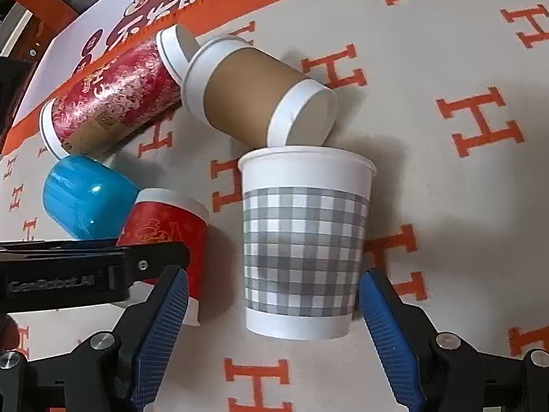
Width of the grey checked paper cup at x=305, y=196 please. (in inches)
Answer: 2.3 in
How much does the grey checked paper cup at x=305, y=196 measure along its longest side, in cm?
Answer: 8.7 cm
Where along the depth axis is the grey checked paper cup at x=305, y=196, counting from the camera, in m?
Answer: 0.149 m
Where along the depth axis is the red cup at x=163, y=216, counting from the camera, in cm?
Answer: 20.8 cm
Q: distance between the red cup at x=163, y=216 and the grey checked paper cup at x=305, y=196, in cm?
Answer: 10.3 cm
